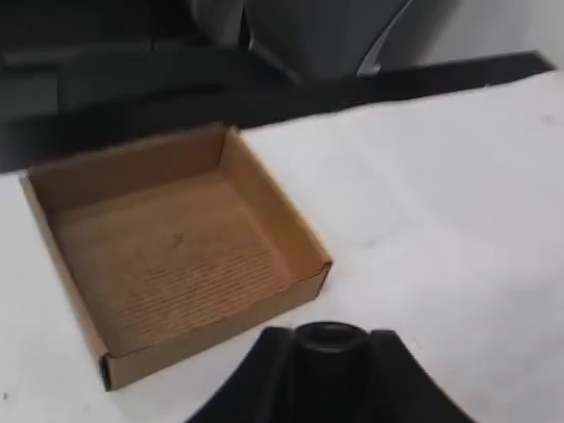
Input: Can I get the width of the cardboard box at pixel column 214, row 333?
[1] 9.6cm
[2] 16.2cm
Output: [2] 16.2cm
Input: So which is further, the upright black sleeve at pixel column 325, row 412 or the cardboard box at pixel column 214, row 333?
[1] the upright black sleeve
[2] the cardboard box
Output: [2] the cardboard box
